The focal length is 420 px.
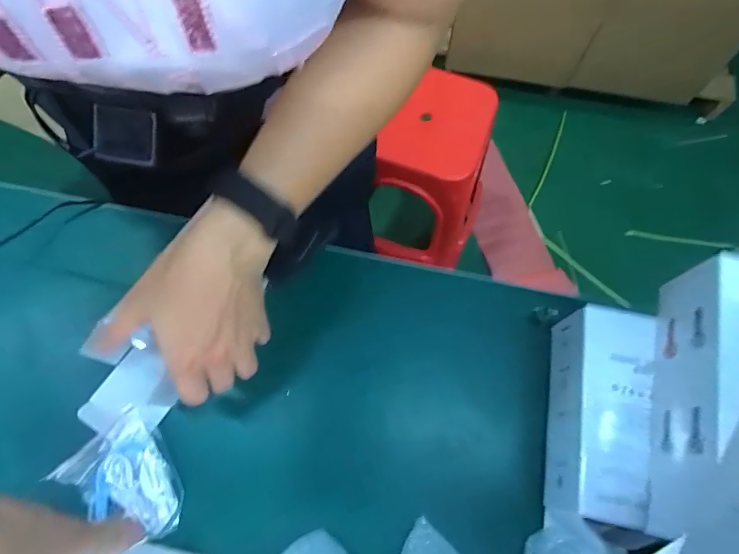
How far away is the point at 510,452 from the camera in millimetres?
394

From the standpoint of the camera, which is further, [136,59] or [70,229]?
[70,229]

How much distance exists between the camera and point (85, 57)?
191mm

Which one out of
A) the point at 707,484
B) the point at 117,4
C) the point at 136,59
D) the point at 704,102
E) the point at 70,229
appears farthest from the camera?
the point at 704,102

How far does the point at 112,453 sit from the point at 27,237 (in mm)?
281

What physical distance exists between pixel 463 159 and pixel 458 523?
73.3 centimetres

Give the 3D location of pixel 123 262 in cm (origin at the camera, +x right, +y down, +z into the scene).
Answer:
(-30.6, -1.8, 52.7)

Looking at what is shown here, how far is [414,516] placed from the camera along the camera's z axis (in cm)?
37.3

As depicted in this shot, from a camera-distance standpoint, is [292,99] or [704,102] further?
[704,102]

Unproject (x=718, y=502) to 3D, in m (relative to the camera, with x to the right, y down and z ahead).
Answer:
(0.198, 0.128, 0.240)

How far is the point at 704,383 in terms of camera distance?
283 millimetres

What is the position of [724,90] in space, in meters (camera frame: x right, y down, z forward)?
(1.095, -0.576, 1.304)

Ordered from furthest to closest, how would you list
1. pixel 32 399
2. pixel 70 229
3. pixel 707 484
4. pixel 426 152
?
pixel 426 152
pixel 70 229
pixel 32 399
pixel 707 484

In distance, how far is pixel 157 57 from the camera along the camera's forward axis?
7.85 inches

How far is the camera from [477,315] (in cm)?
44.6

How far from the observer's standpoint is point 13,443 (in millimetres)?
416

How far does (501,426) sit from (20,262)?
0.543 meters

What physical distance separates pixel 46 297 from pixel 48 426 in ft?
0.464

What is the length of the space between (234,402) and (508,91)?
134.1 cm

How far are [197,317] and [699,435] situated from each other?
33.8cm

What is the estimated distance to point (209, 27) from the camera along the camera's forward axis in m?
0.187

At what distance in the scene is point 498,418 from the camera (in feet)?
1.340

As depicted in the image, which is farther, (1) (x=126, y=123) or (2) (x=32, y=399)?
(2) (x=32, y=399)
